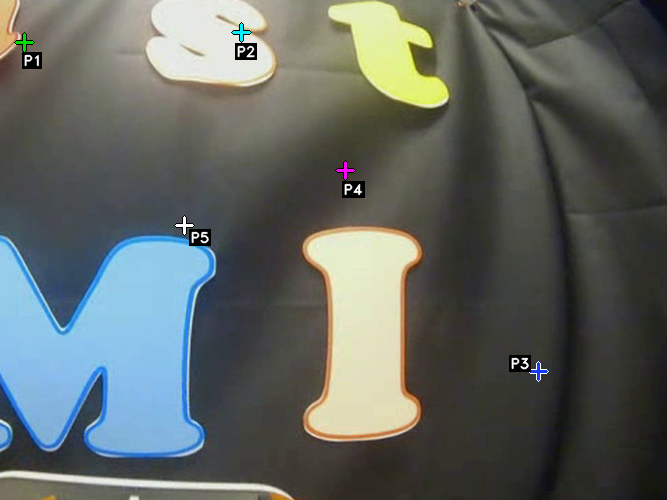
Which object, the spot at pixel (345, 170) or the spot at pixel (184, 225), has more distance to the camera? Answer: the spot at pixel (345, 170)
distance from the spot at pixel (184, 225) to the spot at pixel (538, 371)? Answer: 58.7 centimeters
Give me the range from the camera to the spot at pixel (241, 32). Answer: 60.8 centimeters
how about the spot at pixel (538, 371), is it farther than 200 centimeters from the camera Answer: no
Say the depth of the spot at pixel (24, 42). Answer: 48.0 centimeters
